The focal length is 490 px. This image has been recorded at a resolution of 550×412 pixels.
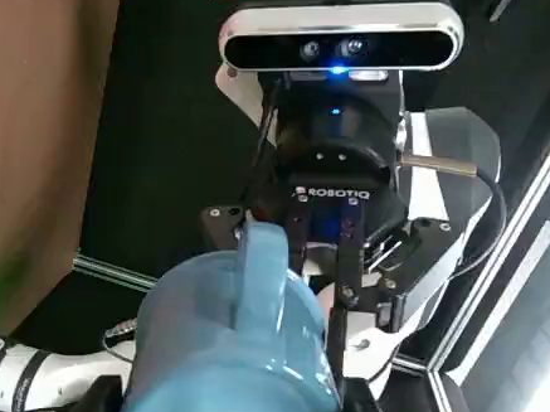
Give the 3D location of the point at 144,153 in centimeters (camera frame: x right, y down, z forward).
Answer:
(-35.6, -14.3, 132.8)

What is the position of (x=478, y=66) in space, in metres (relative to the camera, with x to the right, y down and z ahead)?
(0.497, -0.340, 1.223)

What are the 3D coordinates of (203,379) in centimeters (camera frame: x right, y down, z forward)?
(-1.7, 4.1, 11.4)

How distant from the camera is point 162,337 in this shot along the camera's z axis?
13.0cm

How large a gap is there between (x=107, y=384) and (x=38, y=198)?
1.061 m

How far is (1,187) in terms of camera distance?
35.36 inches

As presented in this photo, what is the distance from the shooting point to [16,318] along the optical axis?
1.138 m

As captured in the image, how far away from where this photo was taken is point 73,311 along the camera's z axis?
1294 mm

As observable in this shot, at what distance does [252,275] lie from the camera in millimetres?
126

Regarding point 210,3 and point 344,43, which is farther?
point 210,3

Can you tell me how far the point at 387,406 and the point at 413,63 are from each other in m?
1.392

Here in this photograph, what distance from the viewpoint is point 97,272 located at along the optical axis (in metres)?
1.443

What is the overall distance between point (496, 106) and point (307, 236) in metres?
1.190

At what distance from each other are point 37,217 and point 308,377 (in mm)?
1118

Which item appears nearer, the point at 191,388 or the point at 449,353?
the point at 191,388

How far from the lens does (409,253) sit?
0.237 metres

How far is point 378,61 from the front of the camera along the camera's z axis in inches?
8.50

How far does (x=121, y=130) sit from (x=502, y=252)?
1.109 metres

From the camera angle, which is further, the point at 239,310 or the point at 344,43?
the point at 344,43

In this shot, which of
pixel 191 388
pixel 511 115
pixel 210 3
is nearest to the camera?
pixel 191 388

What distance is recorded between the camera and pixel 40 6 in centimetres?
86.4

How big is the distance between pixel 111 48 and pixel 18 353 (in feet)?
2.585

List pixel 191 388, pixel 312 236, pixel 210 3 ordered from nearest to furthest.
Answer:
pixel 191 388 → pixel 312 236 → pixel 210 3
